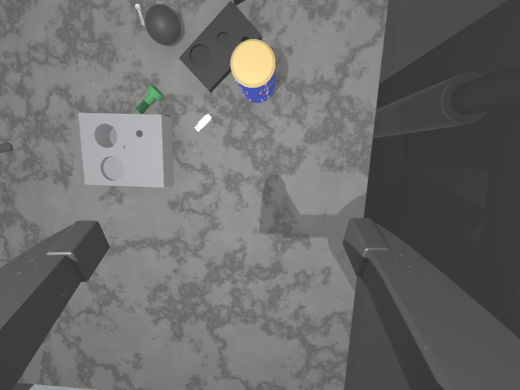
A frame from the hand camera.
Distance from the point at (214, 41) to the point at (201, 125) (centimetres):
15.0
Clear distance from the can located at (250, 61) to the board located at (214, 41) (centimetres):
2.1
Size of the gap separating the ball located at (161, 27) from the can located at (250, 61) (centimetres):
12.7
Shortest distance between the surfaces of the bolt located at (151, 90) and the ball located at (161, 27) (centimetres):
7.2
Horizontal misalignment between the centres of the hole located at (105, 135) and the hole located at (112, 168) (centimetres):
6.1
